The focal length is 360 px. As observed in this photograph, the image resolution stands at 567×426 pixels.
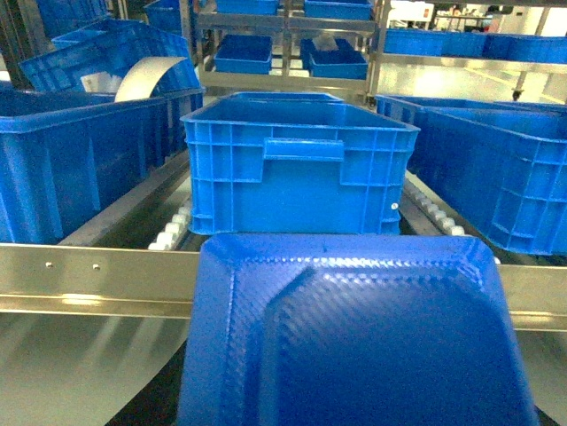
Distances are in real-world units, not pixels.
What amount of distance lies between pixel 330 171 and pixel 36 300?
409 millimetres

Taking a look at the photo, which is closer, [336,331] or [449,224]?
[336,331]

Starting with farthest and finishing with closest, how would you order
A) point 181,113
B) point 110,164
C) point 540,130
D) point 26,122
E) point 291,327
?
point 181,113 → point 540,130 → point 110,164 → point 26,122 → point 291,327

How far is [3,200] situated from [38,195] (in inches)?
1.31

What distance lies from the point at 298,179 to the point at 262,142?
0.231 ft

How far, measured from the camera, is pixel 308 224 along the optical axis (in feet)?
1.73

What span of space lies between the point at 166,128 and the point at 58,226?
47.8 centimetres

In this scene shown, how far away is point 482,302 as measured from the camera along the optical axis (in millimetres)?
70

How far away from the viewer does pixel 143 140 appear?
0.73 metres

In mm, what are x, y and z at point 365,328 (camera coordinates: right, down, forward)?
(14, 20, 67)

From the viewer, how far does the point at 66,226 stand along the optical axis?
1.572ft

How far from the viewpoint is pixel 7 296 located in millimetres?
437

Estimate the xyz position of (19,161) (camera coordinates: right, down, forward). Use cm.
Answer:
(-30.9, -6.7, 40.1)

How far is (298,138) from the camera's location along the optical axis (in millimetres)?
466

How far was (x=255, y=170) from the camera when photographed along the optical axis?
0.48 metres

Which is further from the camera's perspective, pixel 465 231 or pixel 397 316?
pixel 465 231

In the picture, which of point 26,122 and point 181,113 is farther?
point 181,113

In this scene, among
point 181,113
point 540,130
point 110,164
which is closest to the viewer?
point 110,164

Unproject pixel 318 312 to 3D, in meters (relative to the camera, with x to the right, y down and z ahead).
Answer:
(0.005, 0.018, 0.069)

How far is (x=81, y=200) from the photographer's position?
514 mm

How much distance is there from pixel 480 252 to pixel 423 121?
84.4 centimetres

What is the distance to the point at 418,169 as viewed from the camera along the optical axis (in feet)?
2.89
